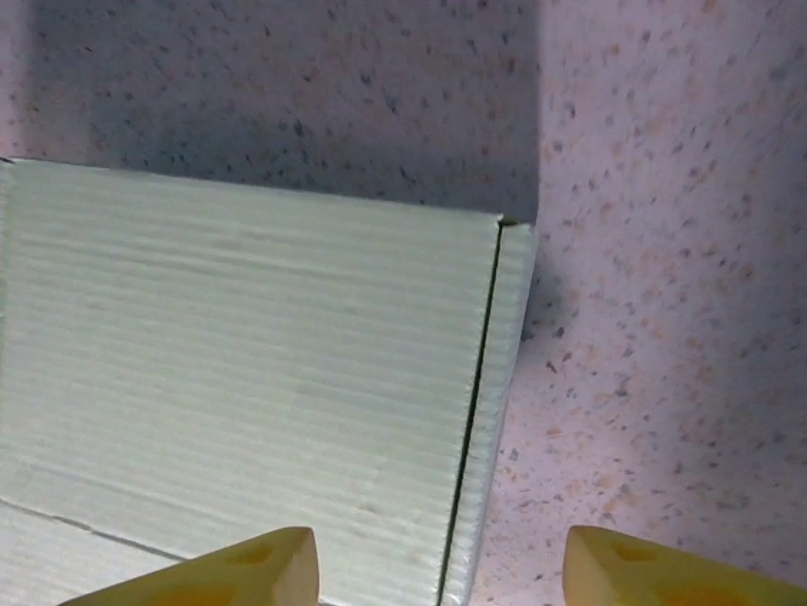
left or right the box located at (244,385)	left
